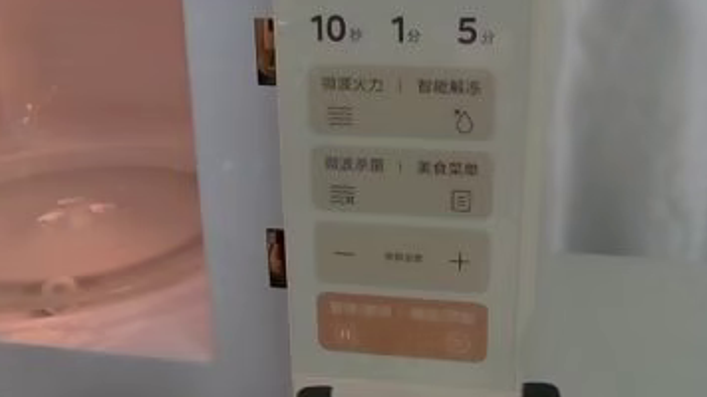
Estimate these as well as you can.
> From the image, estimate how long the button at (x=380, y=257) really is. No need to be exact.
6 cm
